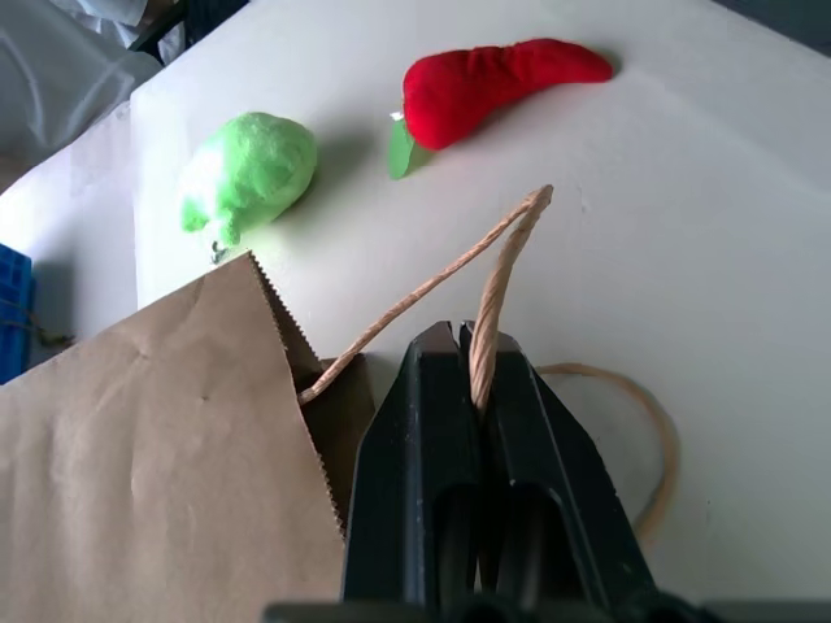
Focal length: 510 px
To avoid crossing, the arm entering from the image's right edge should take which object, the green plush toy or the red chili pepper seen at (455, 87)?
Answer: the red chili pepper
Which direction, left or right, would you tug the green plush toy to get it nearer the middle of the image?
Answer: right
